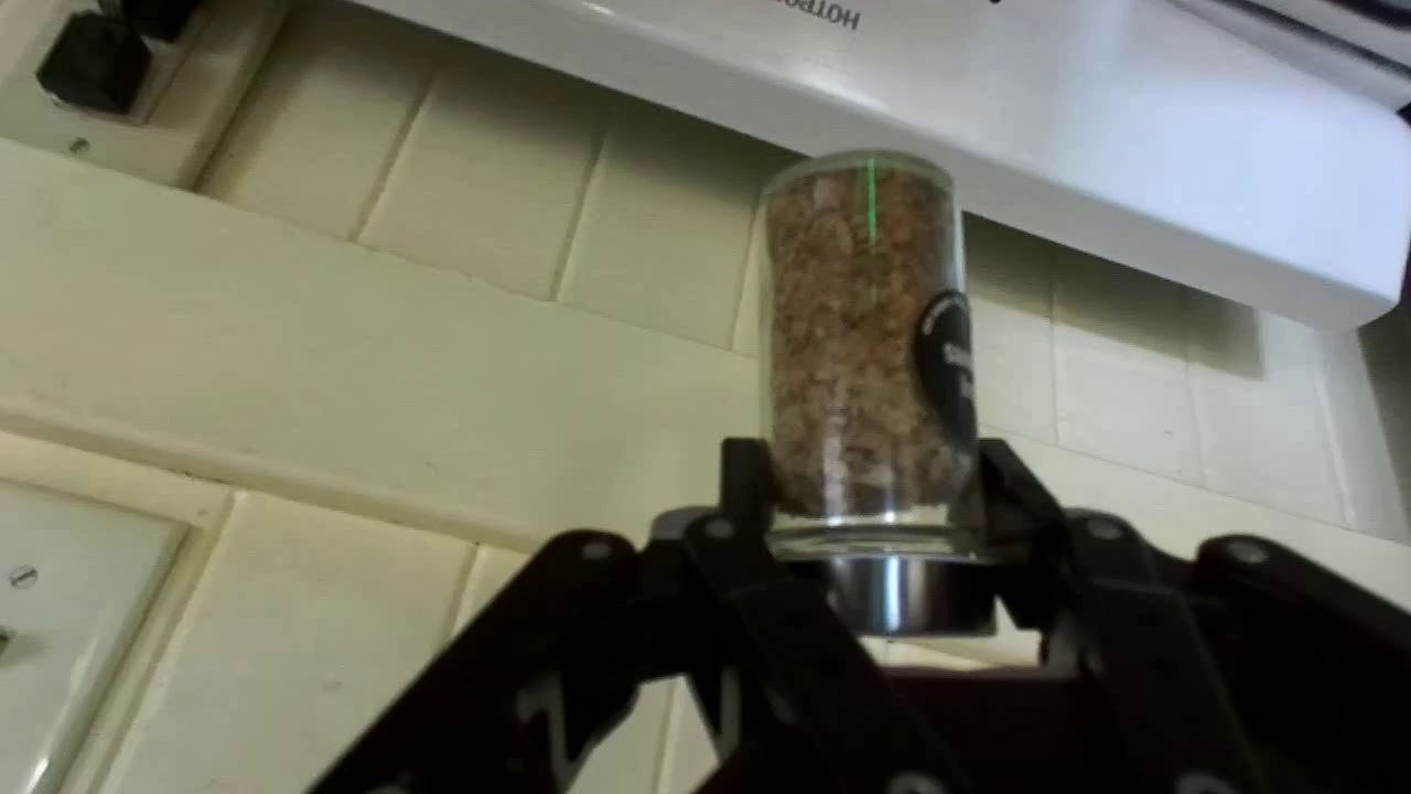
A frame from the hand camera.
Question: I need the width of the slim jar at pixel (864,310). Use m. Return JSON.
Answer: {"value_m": 0.040}

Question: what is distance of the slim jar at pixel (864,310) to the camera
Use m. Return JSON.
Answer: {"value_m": 0.149}

